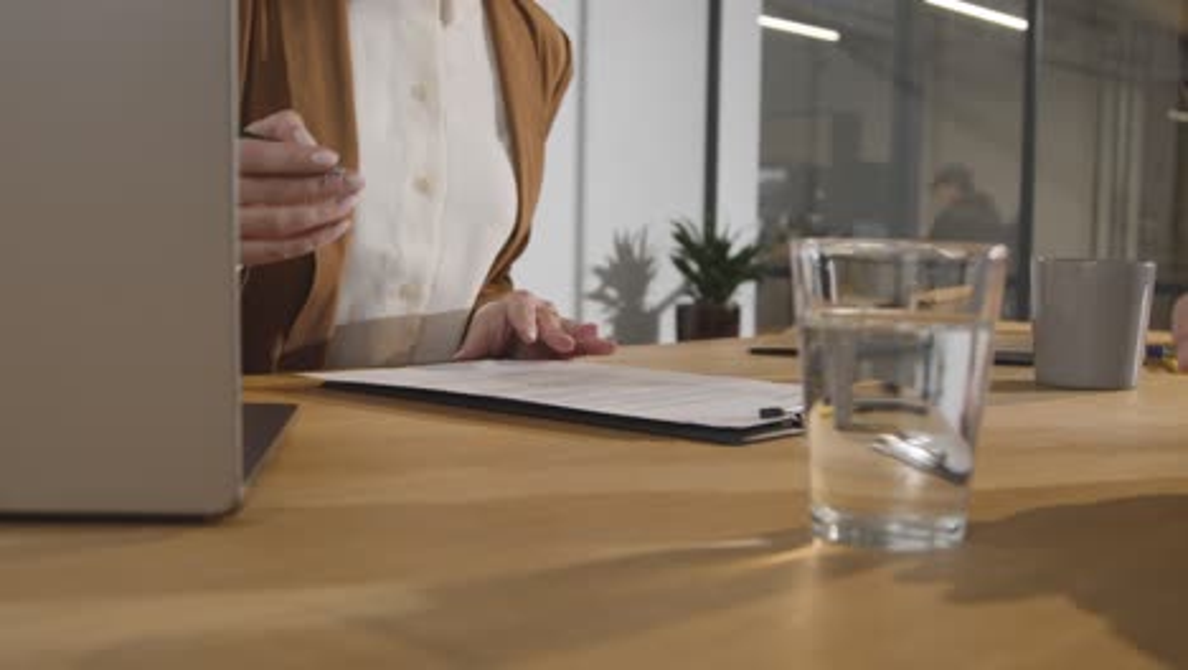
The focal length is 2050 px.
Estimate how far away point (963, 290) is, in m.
0.845
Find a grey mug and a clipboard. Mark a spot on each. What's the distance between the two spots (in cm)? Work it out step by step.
Grey mug: pixel (1090, 321), depth ≈ 135.4 cm
Clipboard: pixel (597, 397), depth ≈ 116.2 cm
Difference across the image ≈ 32.9 cm
Depth difference = 135.4 - 116.2 = 19.2 cm
Total distance = √(difference across the image² + depth difference²) = √(32.9² + 19.2²) = 38.1 cm
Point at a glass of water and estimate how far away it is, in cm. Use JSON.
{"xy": [894, 384], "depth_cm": 83.6}
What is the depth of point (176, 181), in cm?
82.6
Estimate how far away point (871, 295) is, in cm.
85.6
